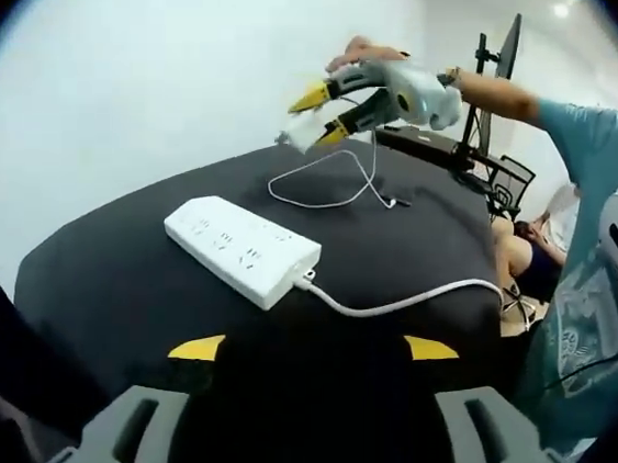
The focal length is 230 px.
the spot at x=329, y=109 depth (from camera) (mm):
913
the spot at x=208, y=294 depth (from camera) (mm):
224
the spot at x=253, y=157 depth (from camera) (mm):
624
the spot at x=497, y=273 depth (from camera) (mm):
288
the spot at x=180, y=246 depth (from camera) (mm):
283
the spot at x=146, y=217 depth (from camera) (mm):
333
